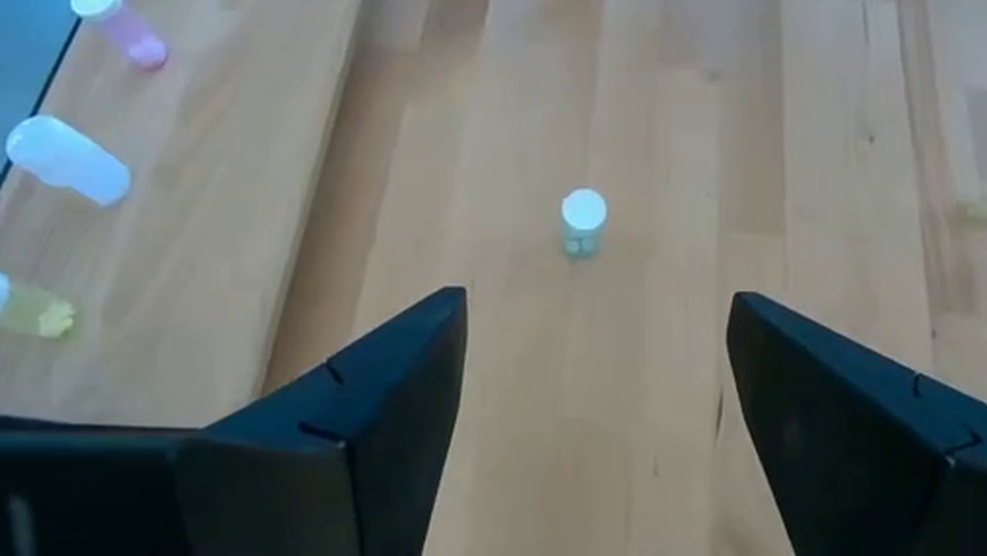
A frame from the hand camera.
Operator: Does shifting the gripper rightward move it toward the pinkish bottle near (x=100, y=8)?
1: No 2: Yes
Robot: 1
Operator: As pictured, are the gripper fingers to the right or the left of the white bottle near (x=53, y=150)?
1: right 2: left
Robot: 1
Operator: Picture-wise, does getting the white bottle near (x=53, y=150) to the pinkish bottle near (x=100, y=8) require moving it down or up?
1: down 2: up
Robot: 2
